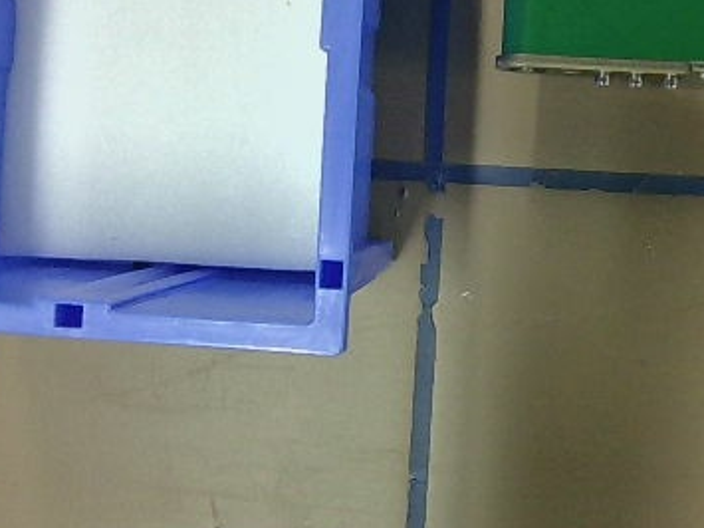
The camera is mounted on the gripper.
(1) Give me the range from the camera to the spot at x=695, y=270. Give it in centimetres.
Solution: Roughly 44.4 cm.
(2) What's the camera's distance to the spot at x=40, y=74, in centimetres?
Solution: I'd say 44.9 cm.
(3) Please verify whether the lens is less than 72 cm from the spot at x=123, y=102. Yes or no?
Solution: Yes
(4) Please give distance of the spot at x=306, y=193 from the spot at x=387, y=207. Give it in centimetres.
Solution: They're about 5.1 cm apart.
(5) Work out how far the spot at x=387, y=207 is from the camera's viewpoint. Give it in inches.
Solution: Looks like 18.4 in.
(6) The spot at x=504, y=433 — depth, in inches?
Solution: Estimated at 18.4 in.
